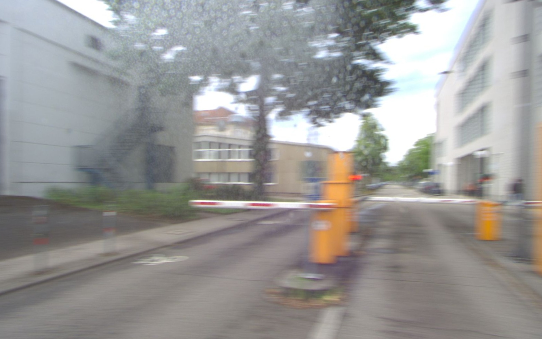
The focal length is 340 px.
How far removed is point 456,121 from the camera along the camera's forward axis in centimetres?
4592

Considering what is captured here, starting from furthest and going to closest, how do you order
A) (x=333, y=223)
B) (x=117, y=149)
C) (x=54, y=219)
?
1. (x=117, y=149)
2. (x=54, y=219)
3. (x=333, y=223)

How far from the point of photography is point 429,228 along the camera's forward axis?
10714mm

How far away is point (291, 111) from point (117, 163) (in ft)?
37.6

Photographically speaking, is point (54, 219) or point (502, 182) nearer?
point (54, 219)

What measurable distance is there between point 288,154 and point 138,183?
19.1 m

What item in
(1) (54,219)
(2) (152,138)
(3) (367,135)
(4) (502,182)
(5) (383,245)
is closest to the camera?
(5) (383,245)

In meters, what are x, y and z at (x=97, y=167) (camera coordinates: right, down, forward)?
(-7.53, -0.09, 14.98)

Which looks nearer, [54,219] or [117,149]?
[54,219]

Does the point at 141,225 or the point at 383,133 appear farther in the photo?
the point at 383,133

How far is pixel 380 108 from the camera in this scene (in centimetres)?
1998

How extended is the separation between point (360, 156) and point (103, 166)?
104 ft

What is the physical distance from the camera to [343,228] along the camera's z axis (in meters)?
6.11

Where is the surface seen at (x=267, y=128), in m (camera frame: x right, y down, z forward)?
(-0.19, -2.06, 17.82)

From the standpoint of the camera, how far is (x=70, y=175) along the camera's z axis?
1563 cm

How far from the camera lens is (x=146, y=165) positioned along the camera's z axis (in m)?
20.3

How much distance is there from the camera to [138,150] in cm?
1947

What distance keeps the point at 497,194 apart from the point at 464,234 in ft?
76.2

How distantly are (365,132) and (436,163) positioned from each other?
27.2 m

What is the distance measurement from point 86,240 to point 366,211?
507 inches

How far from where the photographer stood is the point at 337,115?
22.5 meters

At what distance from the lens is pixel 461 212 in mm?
17331

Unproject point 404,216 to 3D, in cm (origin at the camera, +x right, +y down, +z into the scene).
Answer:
(582, 197, 1458)
